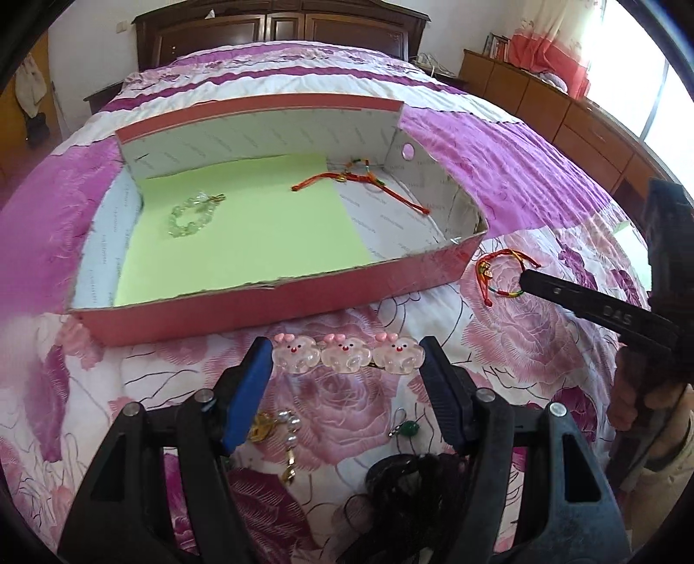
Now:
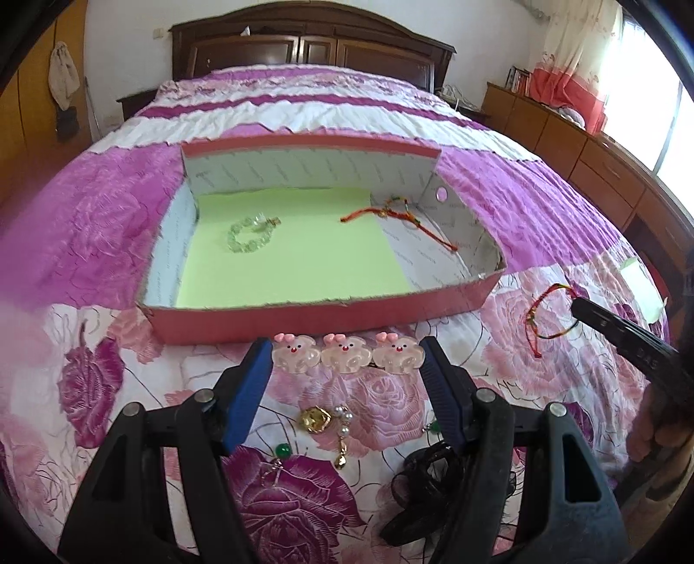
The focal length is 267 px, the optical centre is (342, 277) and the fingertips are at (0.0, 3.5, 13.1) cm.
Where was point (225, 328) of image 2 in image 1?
[151, 324]
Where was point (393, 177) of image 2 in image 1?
[350, 137]
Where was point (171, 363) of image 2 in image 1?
[111, 367]
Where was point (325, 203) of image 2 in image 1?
[276, 173]
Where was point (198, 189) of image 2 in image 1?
[140, 174]
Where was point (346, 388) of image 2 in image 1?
[293, 388]
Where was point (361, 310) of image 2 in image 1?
[312, 290]
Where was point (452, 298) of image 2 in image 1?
[424, 269]
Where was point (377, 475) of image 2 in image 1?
[331, 493]
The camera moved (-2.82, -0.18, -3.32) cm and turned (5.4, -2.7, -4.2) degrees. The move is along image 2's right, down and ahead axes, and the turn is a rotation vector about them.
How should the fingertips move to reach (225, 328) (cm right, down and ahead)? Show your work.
Same point in image 1: (151, 324)
Lens distortion: too large to triangulate
Estimated depth ≈ 14.8 cm
Right of the camera ≈ -7.1 cm
Down from the camera ≈ 3.1 cm
Offset = (right, down, depth) - fingertips = (-7.1, 3.1, 14.8) - (0.0, 3.5, 13.1) = (-7.1, -0.4, 1.7) cm
If I closed now, would that point be between the fingertips? no
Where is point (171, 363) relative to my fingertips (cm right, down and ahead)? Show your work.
Same point in image 1: (111, 367)
Lens distortion: too large to triangulate
Estimated depth ≈ 14.7 cm
Right of the camera ≈ -11.6 cm
Down from the camera ≈ 5.8 cm
Offset = (right, down, depth) - fingertips = (-11.6, 5.8, 14.7) - (0.0, 3.5, 13.1) = (-11.6, 2.3, 1.6) cm
If I closed now, would that point be between the fingertips? no
